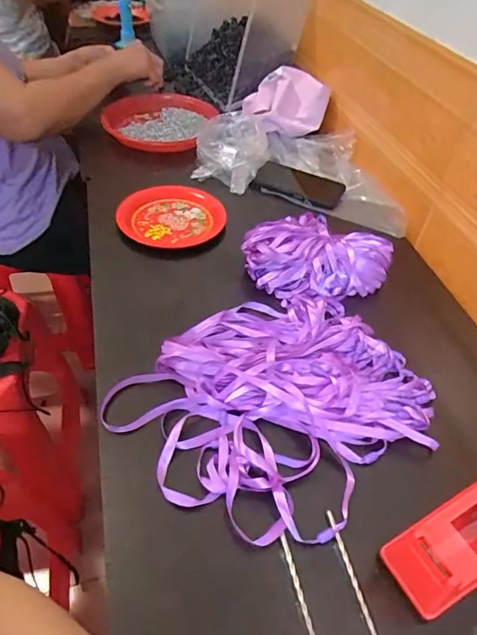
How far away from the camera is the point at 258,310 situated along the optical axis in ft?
2.013

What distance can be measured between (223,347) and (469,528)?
1.006 ft

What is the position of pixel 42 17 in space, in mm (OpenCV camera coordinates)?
(-735, -1127, 1739)

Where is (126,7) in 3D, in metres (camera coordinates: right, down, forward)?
(-0.368, -1.024, 1.531)

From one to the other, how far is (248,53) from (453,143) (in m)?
0.747

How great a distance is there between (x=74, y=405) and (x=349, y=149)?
1.065 metres

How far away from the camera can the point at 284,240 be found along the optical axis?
645 mm

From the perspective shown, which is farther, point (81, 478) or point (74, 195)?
point (81, 478)

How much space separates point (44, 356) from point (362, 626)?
125.7 centimetres

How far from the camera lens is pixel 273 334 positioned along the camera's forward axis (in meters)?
0.577

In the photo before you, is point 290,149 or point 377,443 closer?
point 377,443

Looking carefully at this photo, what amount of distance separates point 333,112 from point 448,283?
0.474 metres

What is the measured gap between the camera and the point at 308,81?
0.972 meters

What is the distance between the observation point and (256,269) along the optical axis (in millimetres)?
644

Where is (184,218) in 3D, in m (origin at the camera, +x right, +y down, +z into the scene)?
(-0.089, -0.164, 0.768)

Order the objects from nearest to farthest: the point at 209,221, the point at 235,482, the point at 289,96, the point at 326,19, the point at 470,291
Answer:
1. the point at 235,482
2. the point at 470,291
3. the point at 209,221
4. the point at 326,19
5. the point at 289,96

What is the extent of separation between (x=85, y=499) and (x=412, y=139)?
3.721ft

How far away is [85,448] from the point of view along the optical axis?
1.327 meters

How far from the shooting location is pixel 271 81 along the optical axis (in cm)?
101.3

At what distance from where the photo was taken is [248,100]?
1056mm

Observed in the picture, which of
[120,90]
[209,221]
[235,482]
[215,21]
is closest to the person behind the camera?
[235,482]

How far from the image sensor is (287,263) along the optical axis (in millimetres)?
630

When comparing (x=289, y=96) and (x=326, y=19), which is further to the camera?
(x=289, y=96)
